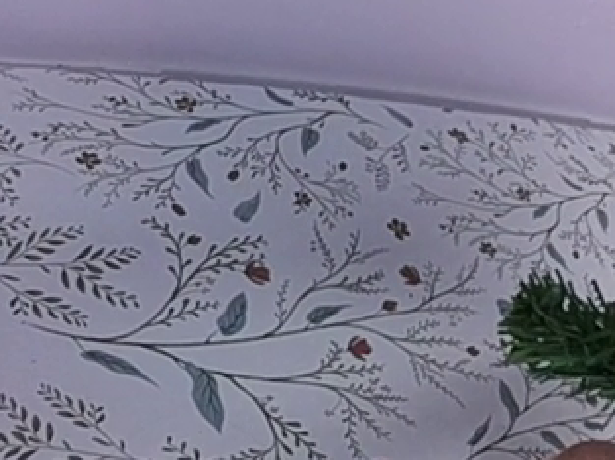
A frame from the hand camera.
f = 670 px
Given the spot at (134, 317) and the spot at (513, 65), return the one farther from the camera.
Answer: Looks like the spot at (513, 65).
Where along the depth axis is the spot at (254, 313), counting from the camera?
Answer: Roughly 37.9 cm from the viewpoint.
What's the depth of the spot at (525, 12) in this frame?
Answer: The depth is 55.9 cm.
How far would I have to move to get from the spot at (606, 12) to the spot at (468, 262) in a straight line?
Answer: About 31.4 cm apart.
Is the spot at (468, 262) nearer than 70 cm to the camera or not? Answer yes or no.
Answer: yes
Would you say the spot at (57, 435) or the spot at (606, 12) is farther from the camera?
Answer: That would be the spot at (606, 12).
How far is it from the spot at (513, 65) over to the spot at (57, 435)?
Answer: The distance is about 51.4 cm.
